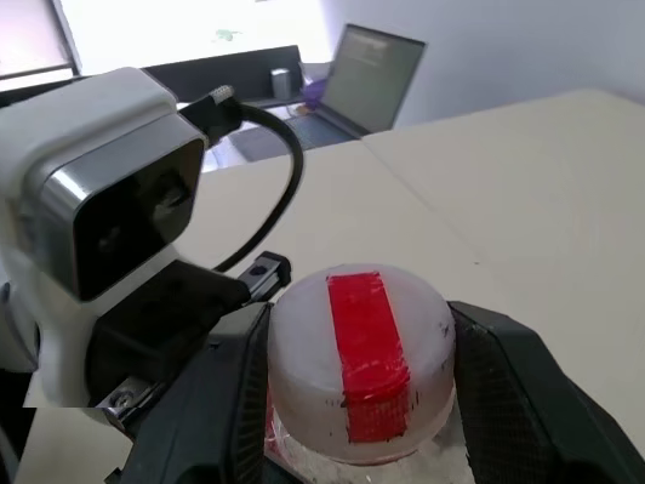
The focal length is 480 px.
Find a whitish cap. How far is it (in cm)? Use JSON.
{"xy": [363, 356], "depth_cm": 8.3}
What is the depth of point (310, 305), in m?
0.095
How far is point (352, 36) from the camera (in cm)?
99.0
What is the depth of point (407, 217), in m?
0.487
